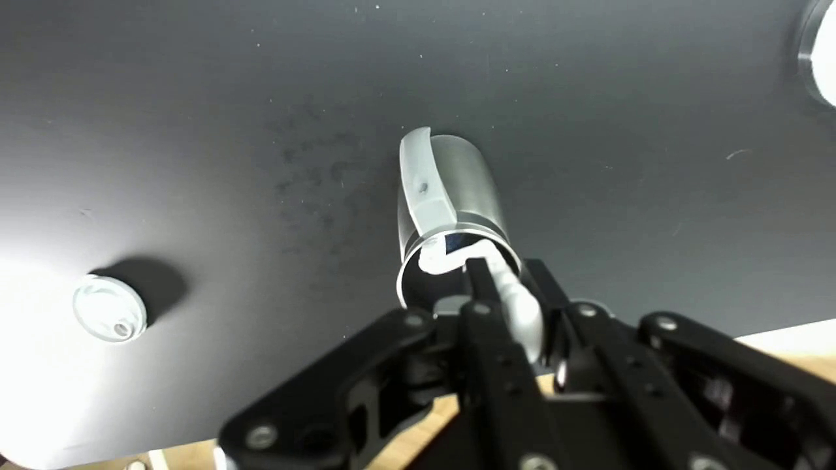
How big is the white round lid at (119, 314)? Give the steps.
Physical size ≈ 9.0 cm
Edges: (74, 292), (145, 327)
Size in the image = sqrt((145 - 74)^2 + (327 - 292)^2) = 79 px
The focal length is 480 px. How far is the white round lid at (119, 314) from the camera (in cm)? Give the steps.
Distance from the camera = focal length * physical size / size in the image = 480 * 9.0 / 79 = 54.7 cm
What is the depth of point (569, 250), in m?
0.57
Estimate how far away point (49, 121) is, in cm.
49.0
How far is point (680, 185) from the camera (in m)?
0.53
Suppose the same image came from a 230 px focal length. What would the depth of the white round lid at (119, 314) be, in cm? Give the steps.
Distance from the camera = focal length * physical size / size in the image = 230 * 9.0 / 79 = 26.2 cm
